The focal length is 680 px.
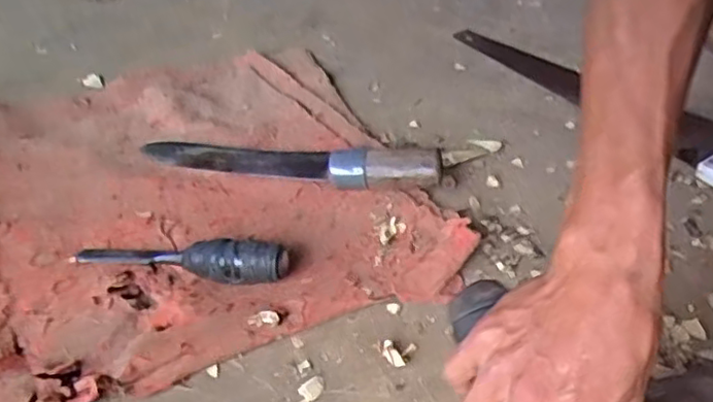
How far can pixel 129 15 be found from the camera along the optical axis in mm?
992

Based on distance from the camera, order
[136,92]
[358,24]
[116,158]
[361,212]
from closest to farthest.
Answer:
[361,212] < [116,158] < [136,92] < [358,24]

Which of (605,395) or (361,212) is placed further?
(361,212)

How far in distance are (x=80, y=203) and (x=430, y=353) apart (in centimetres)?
36.9

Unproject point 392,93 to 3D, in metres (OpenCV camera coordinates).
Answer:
(0.042, -0.127, 0.805)

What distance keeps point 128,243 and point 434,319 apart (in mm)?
290

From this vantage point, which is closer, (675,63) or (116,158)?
(675,63)

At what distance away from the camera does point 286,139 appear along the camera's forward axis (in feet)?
2.392

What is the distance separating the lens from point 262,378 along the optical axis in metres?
0.527

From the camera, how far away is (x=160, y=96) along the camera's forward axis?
31.37 inches

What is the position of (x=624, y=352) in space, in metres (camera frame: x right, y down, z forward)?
(0.126, 0.071, 0.320)

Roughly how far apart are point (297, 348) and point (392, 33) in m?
0.498

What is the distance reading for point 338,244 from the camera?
61.9cm

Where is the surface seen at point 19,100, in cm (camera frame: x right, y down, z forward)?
(-41.0, -12.2, 82.9)

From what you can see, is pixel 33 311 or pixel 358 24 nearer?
pixel 33 311

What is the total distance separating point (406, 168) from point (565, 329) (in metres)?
0.328

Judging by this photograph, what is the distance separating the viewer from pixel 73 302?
0.568 meters

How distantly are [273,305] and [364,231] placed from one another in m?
0.119

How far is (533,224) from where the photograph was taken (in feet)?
2.100

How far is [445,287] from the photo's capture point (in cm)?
58.3

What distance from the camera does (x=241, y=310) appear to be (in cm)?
55.5

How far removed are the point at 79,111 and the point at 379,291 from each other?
17.64 inches

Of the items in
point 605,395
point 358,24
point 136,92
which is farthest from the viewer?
point 358,24
